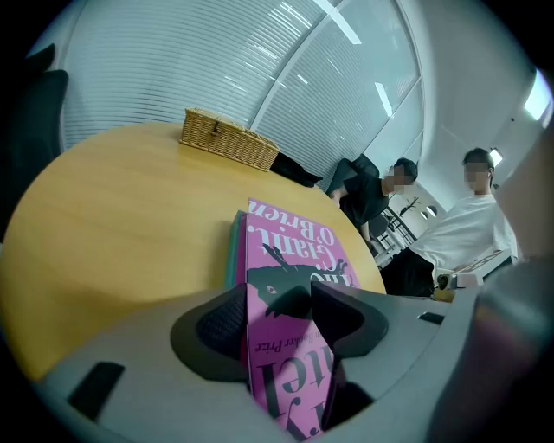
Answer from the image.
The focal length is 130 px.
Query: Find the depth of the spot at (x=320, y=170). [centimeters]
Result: 105.9 centimeters
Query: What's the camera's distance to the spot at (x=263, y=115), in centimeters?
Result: 56.8 centimeters
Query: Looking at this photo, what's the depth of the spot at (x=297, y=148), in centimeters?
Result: 80.3 centimeters
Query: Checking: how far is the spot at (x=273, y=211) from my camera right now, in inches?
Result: 5.2 inches
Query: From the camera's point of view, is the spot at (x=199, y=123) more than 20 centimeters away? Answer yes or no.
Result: yes
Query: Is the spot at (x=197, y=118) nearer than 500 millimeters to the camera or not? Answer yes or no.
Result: yes
